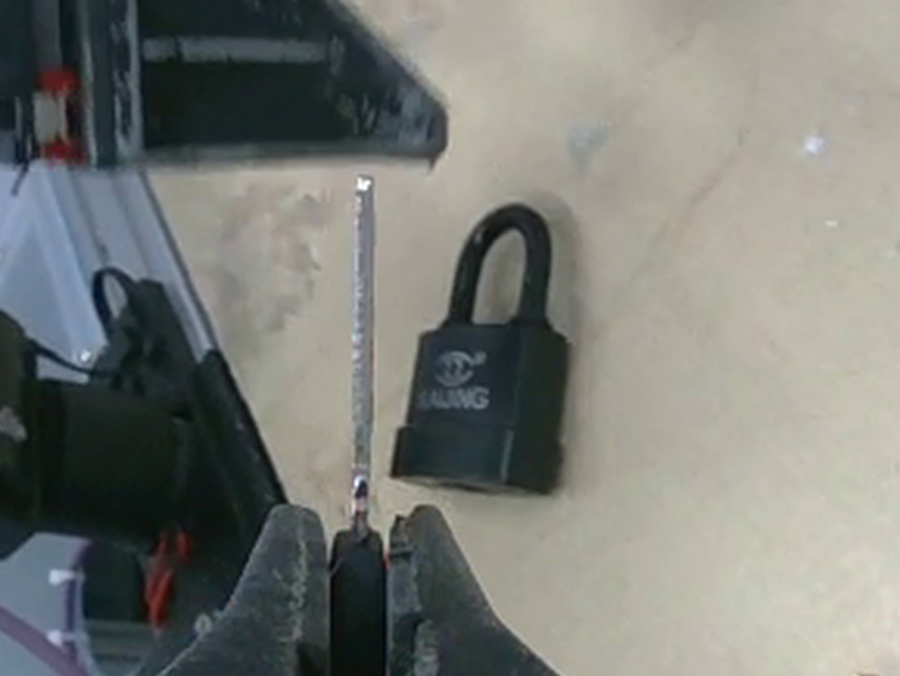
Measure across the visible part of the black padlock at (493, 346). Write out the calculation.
True size ≈ 4.7 cm
Opposite edges: (421, 336), (569, 358)
Size in pixels = sqrt((569 - 421)^2 + (358 - 336)^2) = 150 px
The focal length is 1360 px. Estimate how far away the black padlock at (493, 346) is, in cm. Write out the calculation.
Distance = focal length * true size / size in pixels = 1360 * 4.7 / 150 = 42.6 cm
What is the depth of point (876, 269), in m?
0.32
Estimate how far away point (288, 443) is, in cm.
52.3
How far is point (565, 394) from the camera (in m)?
0.40
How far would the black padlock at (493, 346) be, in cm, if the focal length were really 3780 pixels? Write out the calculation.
Distance = focal length * true size / size in pixels = 3780 * 4.7 / 150 = 118.4 cm
